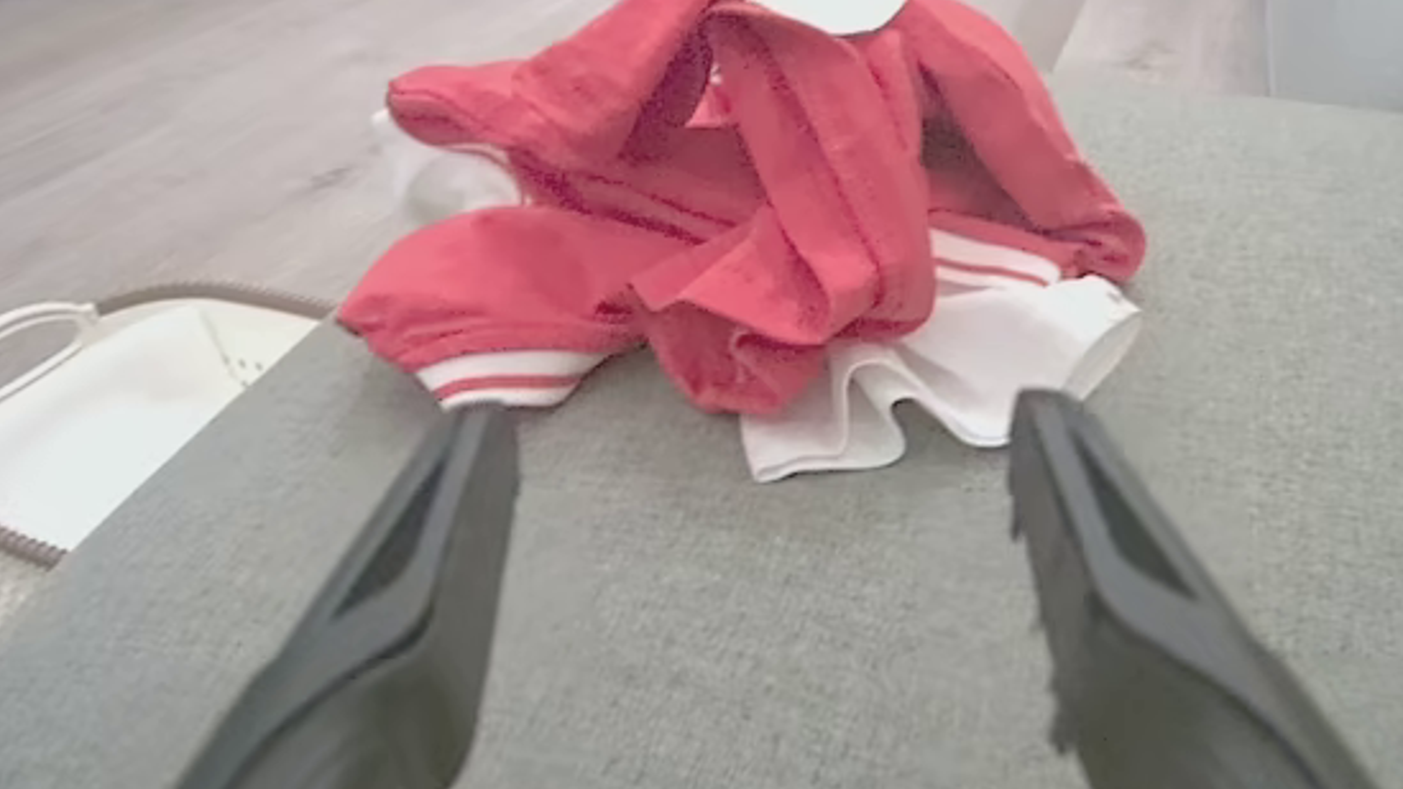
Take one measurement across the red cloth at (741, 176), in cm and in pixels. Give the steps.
Real size ≈ 19.4 cm
Opposite edges: (347, 328), (1030, 66)
Size in pixels = √((1030 − 347)² + (328 − 66)²) = 732 px
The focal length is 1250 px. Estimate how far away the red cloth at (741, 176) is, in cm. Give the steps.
Depth = focal length × real size / size in pixels = 1250 × 19.4 / 732 = 33.1 cm
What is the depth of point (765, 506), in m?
0.290
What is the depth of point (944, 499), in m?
0.290
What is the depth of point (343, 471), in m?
0.314
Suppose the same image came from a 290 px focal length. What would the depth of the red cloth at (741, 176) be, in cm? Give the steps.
Depth = focal length × real size / size in pixels = 290 × 19.4 / 732 = 7.7 cm
